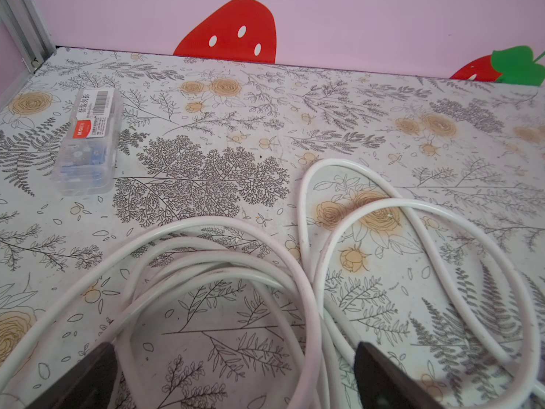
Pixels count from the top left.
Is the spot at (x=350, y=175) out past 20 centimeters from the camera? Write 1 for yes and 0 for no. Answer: 1
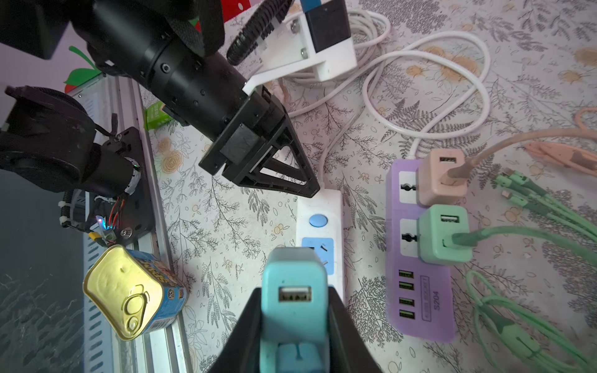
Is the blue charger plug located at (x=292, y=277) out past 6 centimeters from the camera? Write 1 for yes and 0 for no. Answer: 1
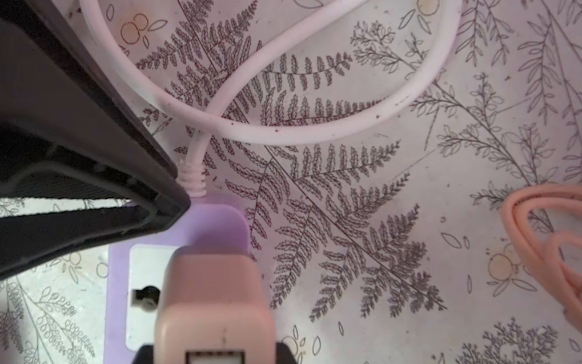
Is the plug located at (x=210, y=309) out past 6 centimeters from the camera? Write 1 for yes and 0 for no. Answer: 1
